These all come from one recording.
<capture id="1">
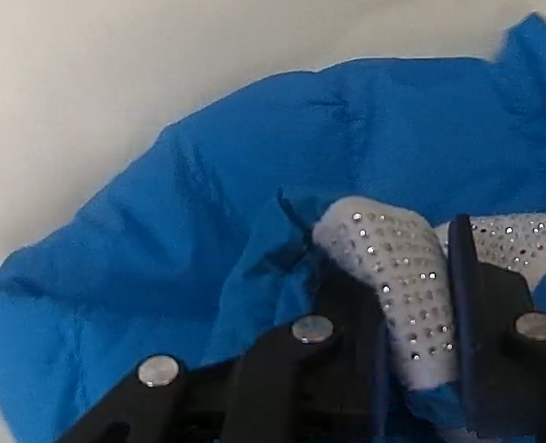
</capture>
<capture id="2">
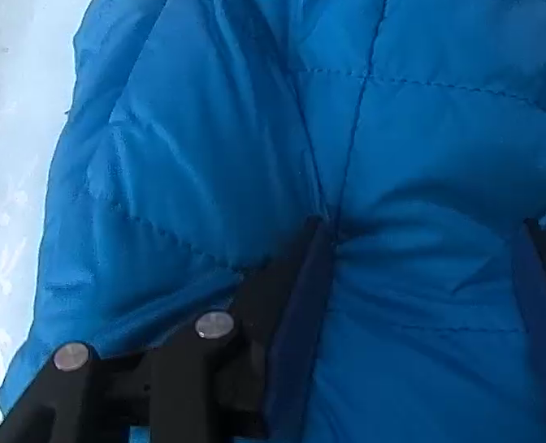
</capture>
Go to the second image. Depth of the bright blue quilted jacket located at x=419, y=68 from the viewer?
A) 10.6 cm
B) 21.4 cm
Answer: A
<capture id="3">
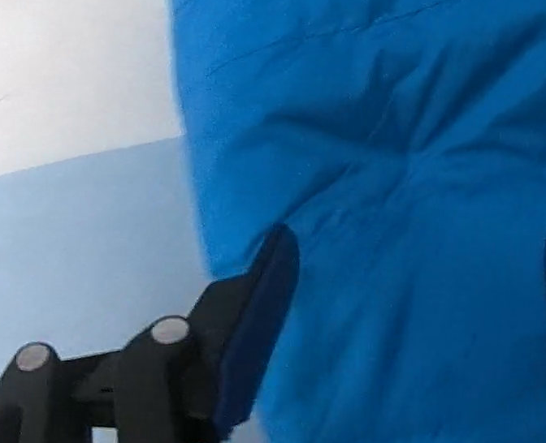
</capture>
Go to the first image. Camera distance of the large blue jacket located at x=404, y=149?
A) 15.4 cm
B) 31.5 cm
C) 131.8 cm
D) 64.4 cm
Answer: A
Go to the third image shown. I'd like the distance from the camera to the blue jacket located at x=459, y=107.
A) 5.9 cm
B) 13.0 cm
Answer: B
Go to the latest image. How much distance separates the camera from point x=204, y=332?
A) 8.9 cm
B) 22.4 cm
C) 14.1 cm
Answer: A
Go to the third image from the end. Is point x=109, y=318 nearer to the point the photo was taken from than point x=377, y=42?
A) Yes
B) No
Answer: A
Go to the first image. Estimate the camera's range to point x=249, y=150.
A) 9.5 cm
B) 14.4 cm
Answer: B
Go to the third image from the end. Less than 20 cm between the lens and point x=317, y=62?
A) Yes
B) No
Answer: A
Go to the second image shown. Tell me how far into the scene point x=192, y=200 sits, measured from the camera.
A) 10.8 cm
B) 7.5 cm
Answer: A
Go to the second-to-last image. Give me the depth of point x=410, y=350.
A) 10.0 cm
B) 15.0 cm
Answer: A
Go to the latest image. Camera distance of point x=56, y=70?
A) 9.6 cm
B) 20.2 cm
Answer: B
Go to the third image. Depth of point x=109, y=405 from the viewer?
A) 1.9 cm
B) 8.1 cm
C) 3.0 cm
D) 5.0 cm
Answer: B
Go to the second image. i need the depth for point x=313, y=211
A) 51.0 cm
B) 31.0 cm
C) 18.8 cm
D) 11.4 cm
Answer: D
